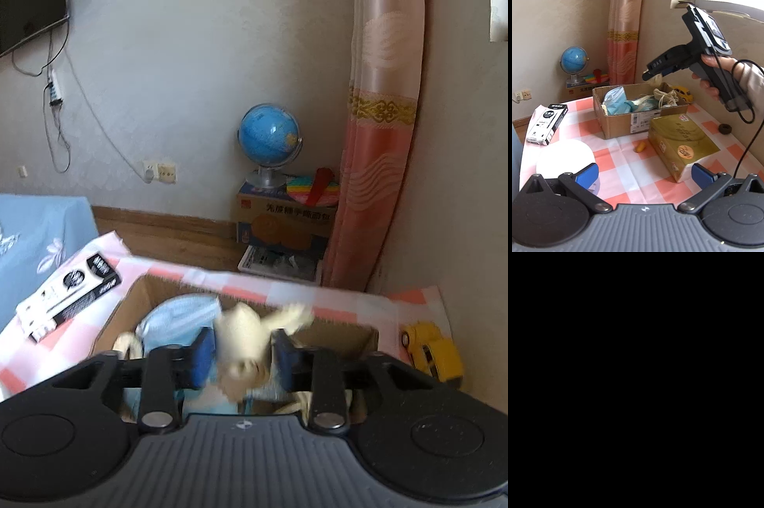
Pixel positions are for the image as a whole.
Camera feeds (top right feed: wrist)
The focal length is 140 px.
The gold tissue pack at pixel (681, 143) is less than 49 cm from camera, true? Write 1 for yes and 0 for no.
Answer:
1
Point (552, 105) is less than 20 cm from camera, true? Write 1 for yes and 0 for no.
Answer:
0
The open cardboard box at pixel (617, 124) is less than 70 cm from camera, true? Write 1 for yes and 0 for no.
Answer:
1
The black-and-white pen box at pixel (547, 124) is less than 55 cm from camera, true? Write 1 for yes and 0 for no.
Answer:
1
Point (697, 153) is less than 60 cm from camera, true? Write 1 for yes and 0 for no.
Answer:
1
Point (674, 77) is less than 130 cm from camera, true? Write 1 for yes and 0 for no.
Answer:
1
